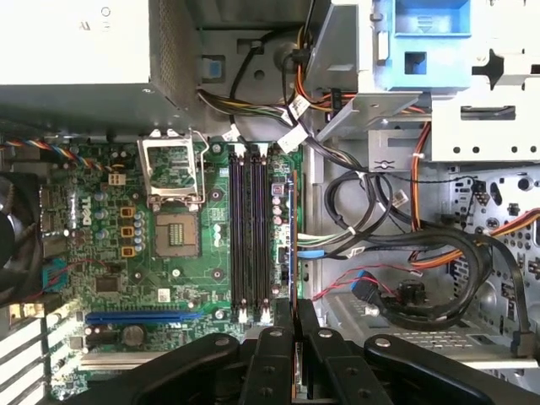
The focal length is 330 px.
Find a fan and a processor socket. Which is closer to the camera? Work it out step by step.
Fan: pixel (13, 237), depth ≈ 23.4 cm
Processor socket: pixel (173, 229), depth ≈ 31.2 cm
Depths: 23.4 < 31.2
Closer to the camera: fan
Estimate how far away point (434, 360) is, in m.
0.10
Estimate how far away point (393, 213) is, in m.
0.29
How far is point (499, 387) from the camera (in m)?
0.08
